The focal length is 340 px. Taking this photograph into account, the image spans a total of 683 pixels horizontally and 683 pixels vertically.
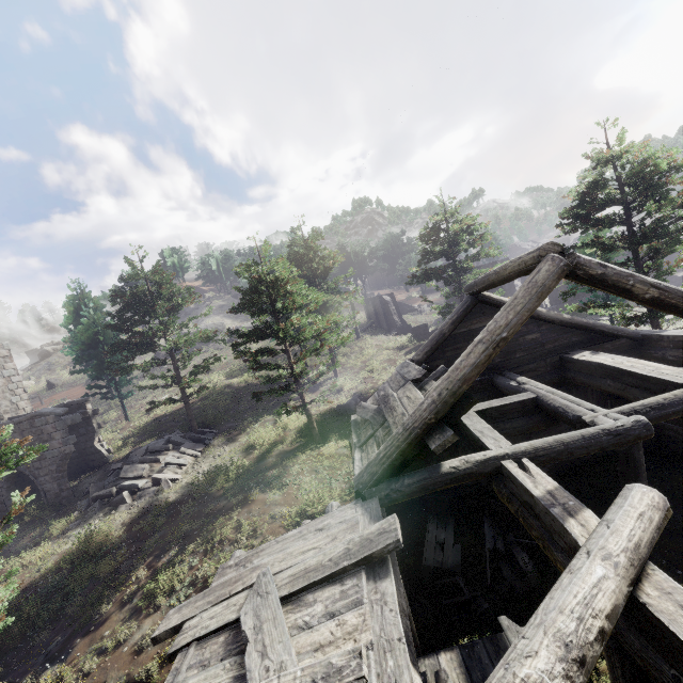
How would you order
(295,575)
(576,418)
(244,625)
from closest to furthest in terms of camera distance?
1. (244,625)
2. (295,575)
3. (576,418)

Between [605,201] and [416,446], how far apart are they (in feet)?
48.3

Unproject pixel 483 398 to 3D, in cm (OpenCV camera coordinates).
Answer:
(432, 173, 1034)

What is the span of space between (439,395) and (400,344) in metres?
25.6

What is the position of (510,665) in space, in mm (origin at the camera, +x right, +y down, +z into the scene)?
(1190, 2278, 2402)

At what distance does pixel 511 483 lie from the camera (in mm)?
5289

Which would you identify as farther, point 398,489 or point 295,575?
point 398,489

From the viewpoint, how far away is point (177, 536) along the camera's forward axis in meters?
12.4

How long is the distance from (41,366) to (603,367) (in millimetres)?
90216

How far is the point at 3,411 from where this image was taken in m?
20.2

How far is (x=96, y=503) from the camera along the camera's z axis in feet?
53.0

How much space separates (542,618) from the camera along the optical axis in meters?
2.67

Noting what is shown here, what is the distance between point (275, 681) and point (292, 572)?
1437 mm

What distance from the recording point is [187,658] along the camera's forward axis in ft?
13.4

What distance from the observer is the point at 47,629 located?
10.6 metres

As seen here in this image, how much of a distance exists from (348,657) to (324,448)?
40.8 ft

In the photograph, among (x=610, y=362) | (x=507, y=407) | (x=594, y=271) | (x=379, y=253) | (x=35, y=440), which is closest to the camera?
(x=594, y=271)

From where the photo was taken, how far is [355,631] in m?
3.41

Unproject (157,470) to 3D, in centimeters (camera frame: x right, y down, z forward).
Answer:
(-928, 648, 1722)

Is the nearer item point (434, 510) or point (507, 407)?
point (507, 407)

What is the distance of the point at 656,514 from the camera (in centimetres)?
350

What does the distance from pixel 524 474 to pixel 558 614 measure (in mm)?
2650

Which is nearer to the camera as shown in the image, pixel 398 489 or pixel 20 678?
pixel 398 489
